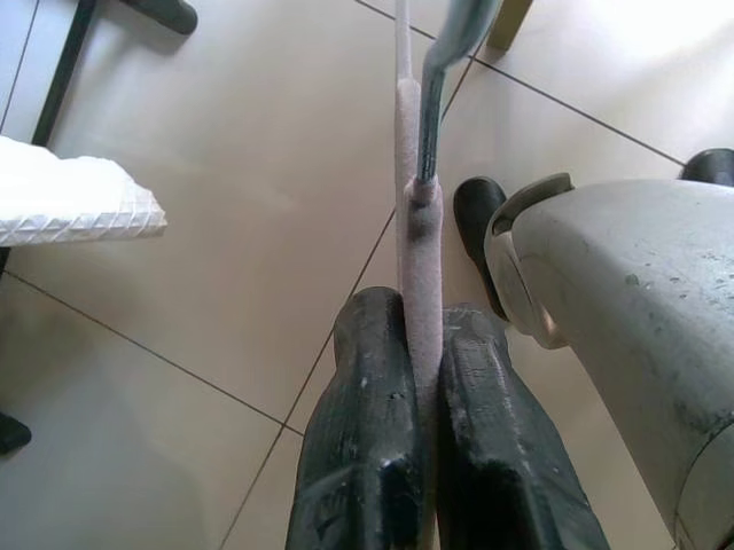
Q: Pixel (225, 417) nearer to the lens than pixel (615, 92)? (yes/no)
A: No.
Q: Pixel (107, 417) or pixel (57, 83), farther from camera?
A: pixel (107, 417)
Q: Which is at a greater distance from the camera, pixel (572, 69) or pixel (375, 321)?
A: pixel (572, 69)
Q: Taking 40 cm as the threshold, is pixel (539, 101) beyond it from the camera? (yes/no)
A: Yes.
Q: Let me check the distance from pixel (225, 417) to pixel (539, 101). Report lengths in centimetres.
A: 64.8
